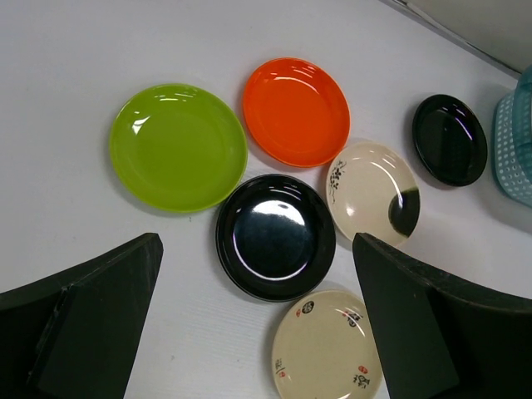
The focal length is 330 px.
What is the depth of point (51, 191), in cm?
32.7
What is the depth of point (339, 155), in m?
0.439
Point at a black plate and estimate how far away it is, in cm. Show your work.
Pixel: (276, 238)
Opposite edges: (231, 194), (319, 282)
Span in the image = sqrt((319 - 231)^2 + (282 - 194)^2) = 124 px
True span ≈ 14.7 cm
Distance from the camera = focal length * true span / span in the image = 330 * 14.7 / 124 = 39.1 cm
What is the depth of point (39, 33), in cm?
34.8
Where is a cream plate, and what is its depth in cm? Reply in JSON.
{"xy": [371, 187], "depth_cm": 45.4}
